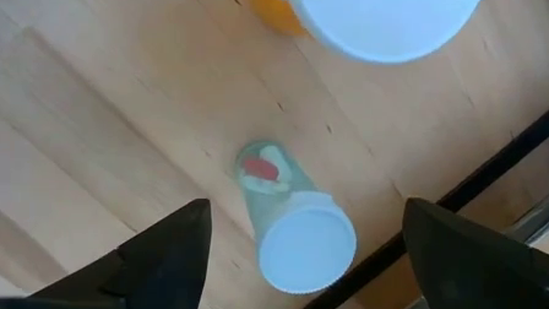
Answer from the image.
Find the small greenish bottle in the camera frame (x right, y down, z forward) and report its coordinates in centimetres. (0.7, 2.5, 10.1)
